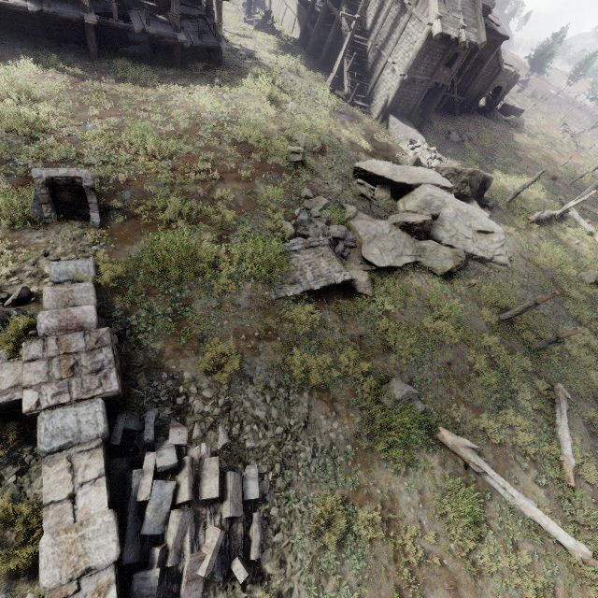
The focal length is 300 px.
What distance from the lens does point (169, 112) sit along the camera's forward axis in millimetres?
14062

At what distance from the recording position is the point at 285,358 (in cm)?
831

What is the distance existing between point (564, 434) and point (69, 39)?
29.1 metres

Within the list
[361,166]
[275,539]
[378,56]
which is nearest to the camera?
[275,539]

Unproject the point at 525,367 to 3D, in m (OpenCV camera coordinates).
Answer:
(8.74, 2.65, 11.54)

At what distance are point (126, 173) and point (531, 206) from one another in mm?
28733

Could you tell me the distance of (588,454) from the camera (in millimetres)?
9531

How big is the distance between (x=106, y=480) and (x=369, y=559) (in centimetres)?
554

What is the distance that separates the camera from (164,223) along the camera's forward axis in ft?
30.6

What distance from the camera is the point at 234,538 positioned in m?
5.48

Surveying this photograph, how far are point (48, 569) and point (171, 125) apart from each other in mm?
14823

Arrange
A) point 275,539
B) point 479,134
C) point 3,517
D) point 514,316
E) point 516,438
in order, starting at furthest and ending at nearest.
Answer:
1. point 479,134
2. point 514,316
3. point 516,438
4. point 275,539
5. point 3,517

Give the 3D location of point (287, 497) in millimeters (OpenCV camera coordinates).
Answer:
(-251, 4267, 6426)

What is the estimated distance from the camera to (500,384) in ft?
33.0

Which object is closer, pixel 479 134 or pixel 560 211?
pixel 560 211

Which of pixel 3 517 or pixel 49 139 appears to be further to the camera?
pixel 49 139

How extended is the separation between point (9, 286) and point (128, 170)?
5.92 metres

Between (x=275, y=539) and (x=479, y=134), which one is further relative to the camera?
(x=479, y=134)

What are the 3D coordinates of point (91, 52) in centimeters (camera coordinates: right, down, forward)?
(-1086, -1287, 1562)

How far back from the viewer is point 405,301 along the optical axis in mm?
11820

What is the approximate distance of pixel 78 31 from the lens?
53.6 feet

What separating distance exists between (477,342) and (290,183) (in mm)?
10282

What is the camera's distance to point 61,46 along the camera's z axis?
16.0 metres
